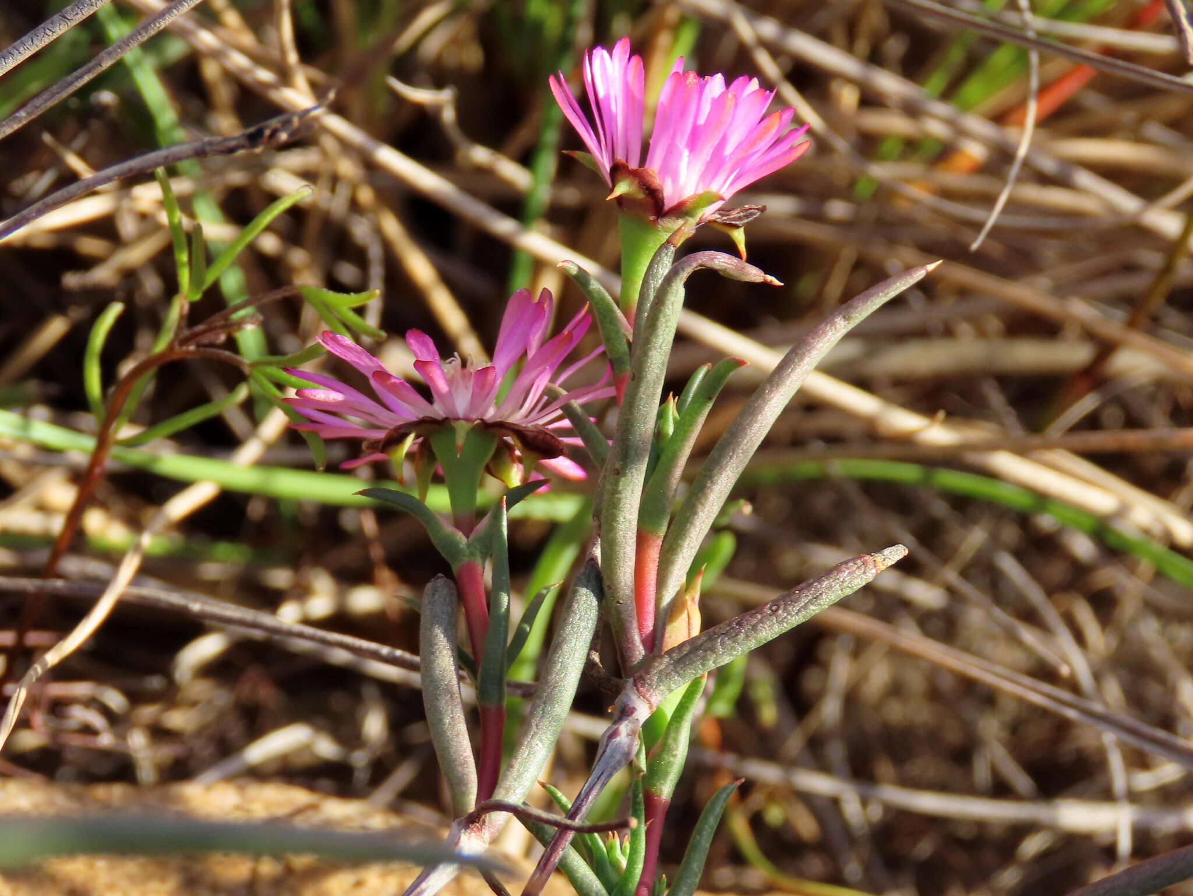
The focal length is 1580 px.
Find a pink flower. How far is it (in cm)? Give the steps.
Position in the image: (458, 390)
Endpoints: (293, 407), (606, 374)
Span in pixels = √((606 − 293)² + (407 − 374)²) = 315 px
Real span ≈ 2.4 cm
Depth = focal length × real span ÷ span in pixels = 1580 × 2.4 ÷ 315 = 12.0 cm
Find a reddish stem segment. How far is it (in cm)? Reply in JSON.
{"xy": [647, 585], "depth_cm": 11.9}
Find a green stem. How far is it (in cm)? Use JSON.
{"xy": [636, 256], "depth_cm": 12.4}
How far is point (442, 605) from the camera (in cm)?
11.5
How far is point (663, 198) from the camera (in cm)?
12.1
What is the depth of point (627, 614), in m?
0.116
